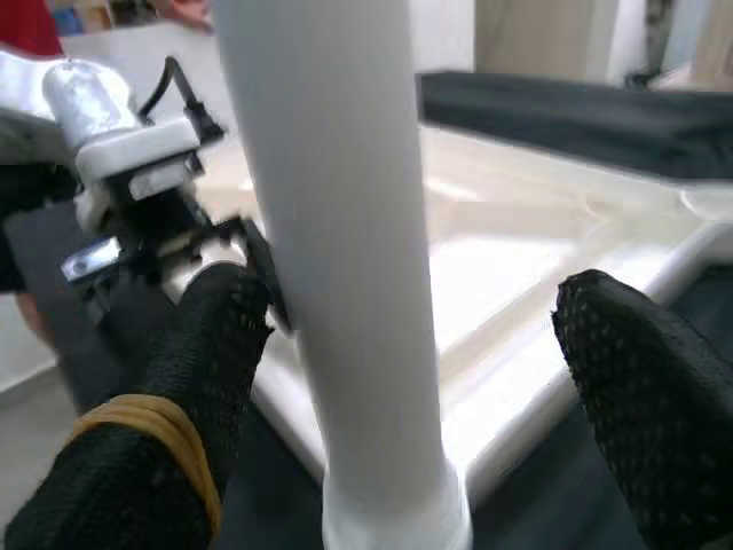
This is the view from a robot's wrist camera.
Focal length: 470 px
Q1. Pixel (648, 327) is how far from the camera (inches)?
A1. Depth: 2.9 inches.

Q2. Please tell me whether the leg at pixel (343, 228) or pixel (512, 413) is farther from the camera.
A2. Pixel (512, 413).

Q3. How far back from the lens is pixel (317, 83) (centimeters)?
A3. Around 7.5 centimeters.

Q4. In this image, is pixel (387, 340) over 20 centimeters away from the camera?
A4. No.

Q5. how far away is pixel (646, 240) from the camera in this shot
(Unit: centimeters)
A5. Somewhere near 36.8 centimeters.

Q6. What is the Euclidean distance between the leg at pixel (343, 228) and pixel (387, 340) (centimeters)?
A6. Estimated: 2.6 centimeters.

